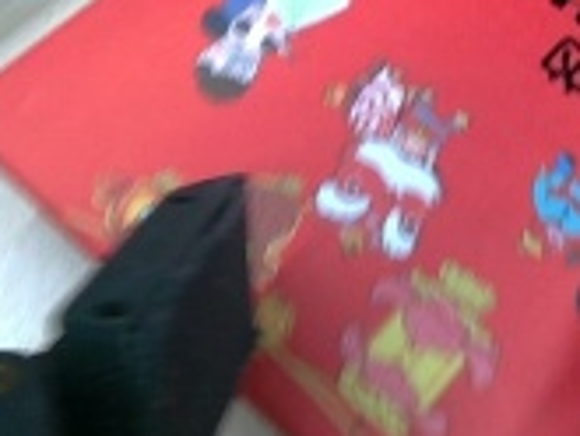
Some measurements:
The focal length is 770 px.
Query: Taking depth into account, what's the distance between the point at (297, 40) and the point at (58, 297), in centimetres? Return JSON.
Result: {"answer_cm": 6.0}
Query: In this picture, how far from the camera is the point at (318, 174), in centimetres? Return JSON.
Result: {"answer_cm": 11.6}
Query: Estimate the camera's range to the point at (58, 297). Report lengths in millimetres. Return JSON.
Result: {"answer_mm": 139}
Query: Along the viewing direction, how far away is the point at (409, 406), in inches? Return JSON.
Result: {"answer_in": 4.0}
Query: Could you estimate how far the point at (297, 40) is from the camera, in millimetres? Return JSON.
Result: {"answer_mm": 124}
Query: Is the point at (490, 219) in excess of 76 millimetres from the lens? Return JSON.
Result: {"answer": true}
